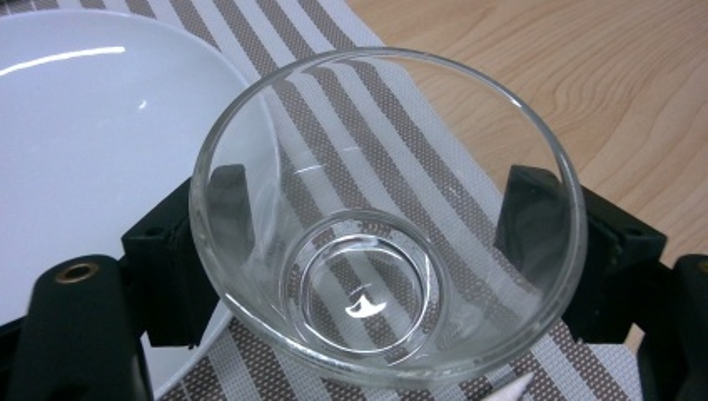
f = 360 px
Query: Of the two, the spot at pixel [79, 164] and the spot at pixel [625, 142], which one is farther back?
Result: spot at pixel [625, 142]
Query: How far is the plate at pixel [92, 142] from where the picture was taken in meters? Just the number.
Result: 0.17
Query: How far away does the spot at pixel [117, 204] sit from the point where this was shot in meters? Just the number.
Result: 0.16
